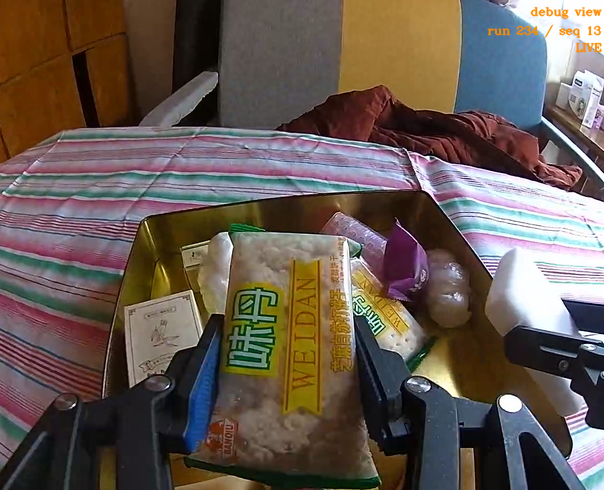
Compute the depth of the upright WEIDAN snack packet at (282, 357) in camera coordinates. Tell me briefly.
Close to 10 cm.
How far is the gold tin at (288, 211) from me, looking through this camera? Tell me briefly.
Somewhere near 29 cm.
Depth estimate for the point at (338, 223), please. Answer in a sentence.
It's roughly 29 cm from the lens.
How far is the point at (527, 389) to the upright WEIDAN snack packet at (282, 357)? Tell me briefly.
20 cm
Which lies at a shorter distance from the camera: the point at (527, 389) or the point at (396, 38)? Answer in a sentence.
The point at (527, 389) is in front.
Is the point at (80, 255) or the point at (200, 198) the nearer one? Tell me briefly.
Closer: the point at (80, 255)
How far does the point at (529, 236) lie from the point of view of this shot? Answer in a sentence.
It's 35 cm away.
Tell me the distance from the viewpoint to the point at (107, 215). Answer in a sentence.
That's 34 cm.
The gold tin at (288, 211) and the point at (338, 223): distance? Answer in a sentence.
My estimate is 5 cm.
